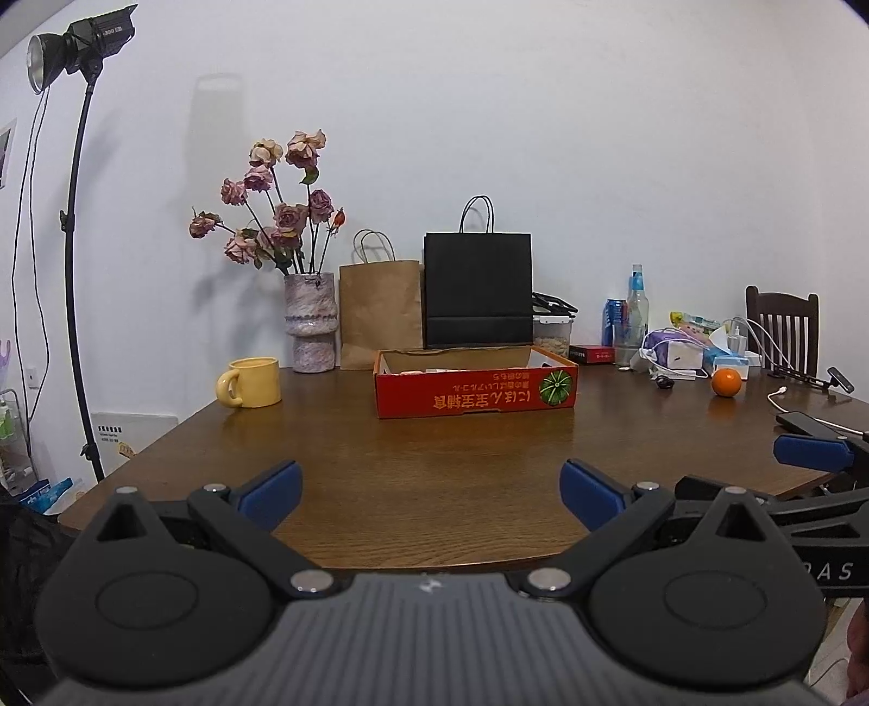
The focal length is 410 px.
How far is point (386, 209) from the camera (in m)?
0.994
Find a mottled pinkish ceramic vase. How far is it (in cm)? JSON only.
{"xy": [310, 321], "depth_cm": 92.0}
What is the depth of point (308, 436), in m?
0.549
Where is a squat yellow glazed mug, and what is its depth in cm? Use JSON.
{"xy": [250, 381], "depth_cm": 66.3}
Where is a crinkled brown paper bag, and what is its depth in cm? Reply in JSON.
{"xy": [379, 312], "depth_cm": 97.9}
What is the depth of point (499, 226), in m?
1.013
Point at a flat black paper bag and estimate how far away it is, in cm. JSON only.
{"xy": [478, 290], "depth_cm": 93.4}
